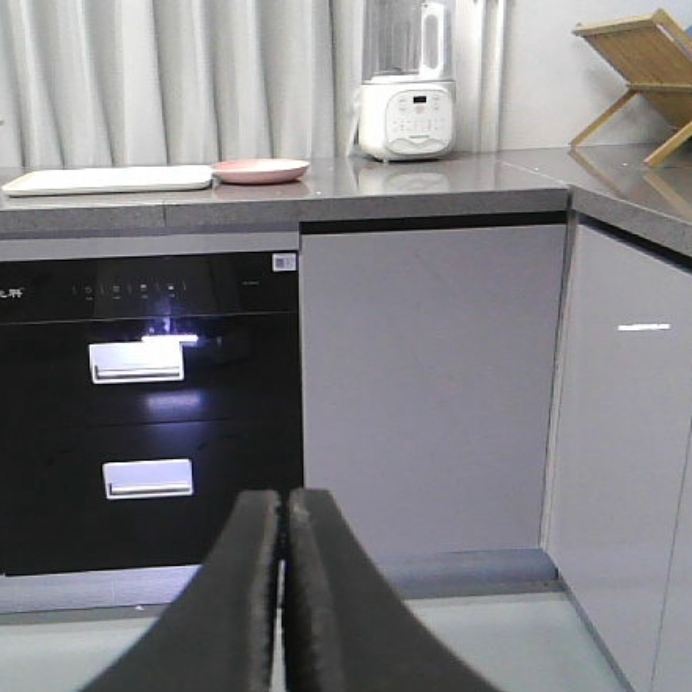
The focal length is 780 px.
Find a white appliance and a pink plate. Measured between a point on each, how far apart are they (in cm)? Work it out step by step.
White appliance: at (406, 106), depth ≈ 167.1 cm
Pink plate: at (266, 169), depth ≈ 156.2 cm
Offset across the image ≈ 33.6 cm
Depth offset = 167.1 − 156.2 = 10.9 cm
Straight-line distance = √(offset across the image² + depth offset²) = √(33.6² + 10.9²) = 35.3 cm
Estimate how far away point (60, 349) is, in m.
1.39
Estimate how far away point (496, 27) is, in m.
1.80
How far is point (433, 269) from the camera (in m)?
1.36
